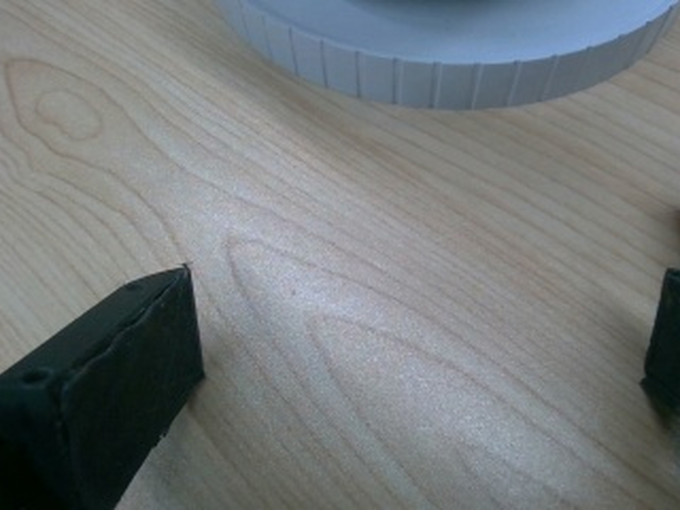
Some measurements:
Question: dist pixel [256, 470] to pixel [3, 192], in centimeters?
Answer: 9.6 centimeters

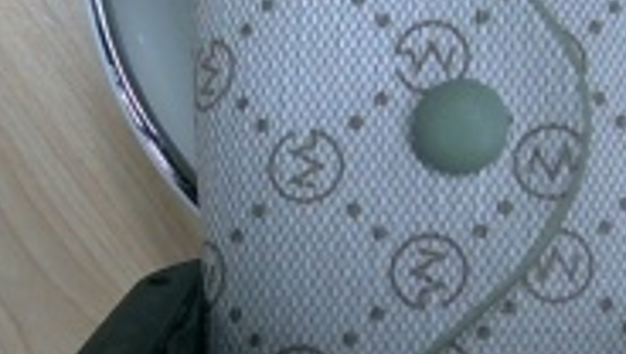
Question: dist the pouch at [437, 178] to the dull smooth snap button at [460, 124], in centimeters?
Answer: 0.6 centimeters

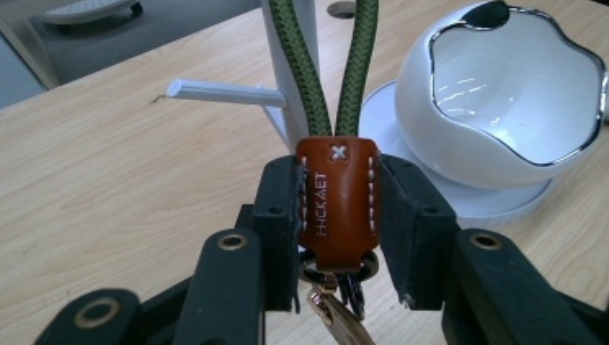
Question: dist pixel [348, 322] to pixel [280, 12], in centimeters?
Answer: 9.2 centimeters

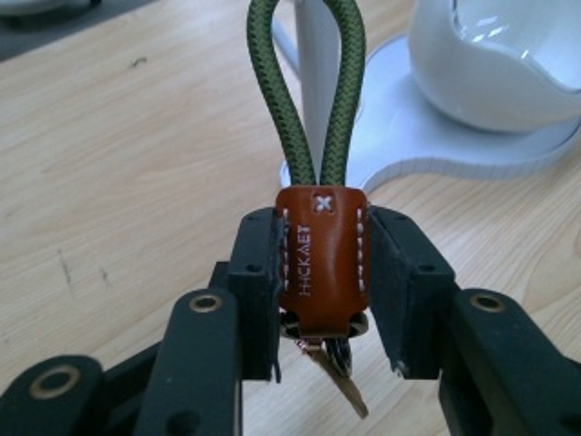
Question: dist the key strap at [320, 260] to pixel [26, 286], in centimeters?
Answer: 23.4 centimeters

